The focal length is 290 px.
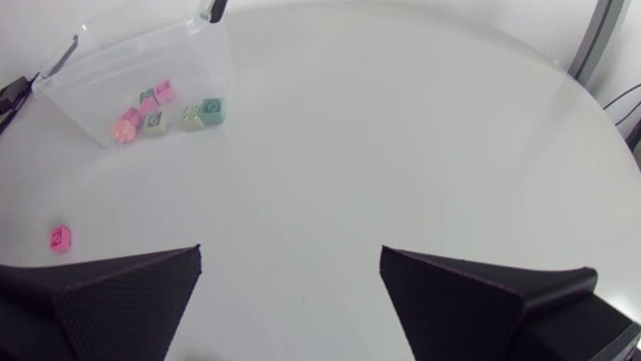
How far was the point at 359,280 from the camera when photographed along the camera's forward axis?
0.279 meters

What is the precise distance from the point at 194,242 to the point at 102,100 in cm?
23.2

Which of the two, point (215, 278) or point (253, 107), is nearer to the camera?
point (215, 278)

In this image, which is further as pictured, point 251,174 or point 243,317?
point 251,174

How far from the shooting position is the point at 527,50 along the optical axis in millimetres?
491

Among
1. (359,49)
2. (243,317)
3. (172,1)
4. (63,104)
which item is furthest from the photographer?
(359,49)

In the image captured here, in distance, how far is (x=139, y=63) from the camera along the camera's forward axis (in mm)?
262

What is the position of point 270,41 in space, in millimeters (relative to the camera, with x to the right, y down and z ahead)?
(-92, -266, 509)

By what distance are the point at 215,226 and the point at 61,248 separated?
0.257 meters

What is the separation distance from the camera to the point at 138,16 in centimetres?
34.7

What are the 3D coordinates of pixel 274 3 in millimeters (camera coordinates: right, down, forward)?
(-102, -423, 598)

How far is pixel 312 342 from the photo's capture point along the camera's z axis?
24.8 centimetres

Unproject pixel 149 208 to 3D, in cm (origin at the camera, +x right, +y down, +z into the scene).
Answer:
(-22.1, 3.7, 33.2)

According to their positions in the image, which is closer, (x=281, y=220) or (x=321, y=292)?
(x=321, y=292)

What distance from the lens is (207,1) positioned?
0.902ft

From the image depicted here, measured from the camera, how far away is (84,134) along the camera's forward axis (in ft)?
1.397

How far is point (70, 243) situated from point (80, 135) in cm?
24.4

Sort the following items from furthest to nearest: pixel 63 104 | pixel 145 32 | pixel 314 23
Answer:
1. pixel 314 23
2. pixel 145 32
3. pixel 63 104

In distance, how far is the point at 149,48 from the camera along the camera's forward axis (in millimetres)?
240

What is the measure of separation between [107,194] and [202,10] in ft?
0.965

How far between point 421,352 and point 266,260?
0.240 meters

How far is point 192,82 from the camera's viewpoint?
31.3 centimetres

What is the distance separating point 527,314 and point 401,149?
1.090 ft
